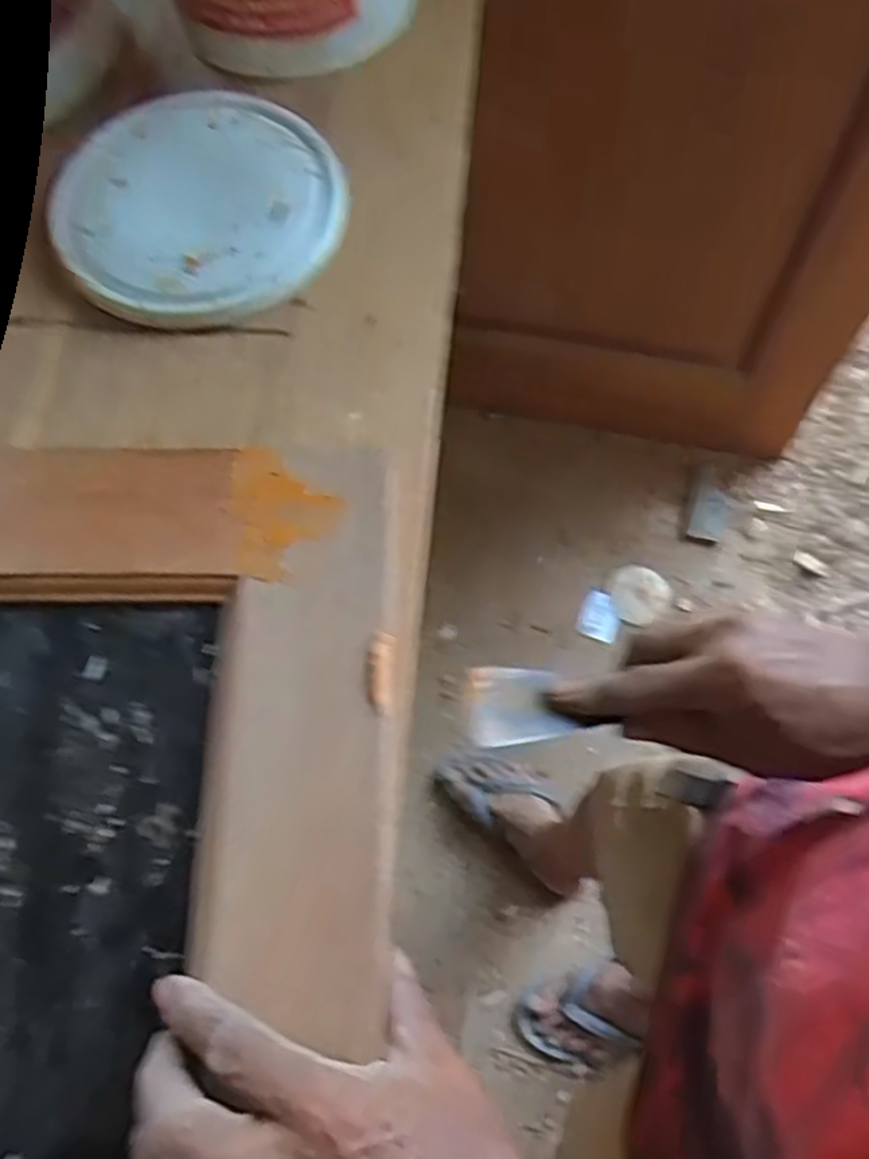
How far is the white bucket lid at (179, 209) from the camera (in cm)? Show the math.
Edges: (46, 209), (350, 209)
Real span ≈ 18.4 cm
Span in the image = 350 − 46 = 304 px
Focal length ≈ 880 px
Depth = focal length × real span ÷ span in the image = 880 × 18.4 ÷ 304 = 53.3 cm
